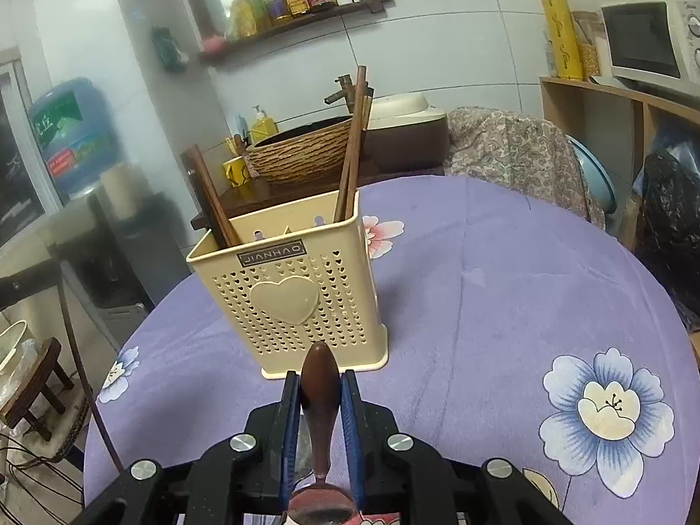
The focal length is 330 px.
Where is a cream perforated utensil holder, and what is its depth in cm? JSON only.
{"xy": [296, 287], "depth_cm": 25.3}
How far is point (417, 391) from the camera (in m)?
0.270
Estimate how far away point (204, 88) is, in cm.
106.5
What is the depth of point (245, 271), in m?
0.249
